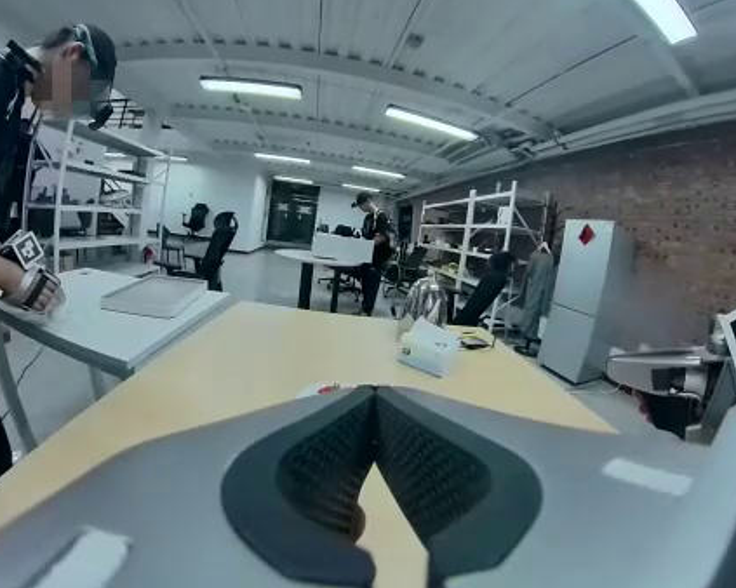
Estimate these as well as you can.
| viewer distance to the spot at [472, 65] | 6.1 feet |
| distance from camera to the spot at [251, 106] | 10.8 feet |
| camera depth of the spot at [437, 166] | 14.9 feet |
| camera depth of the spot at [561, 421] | 1.5 feet |
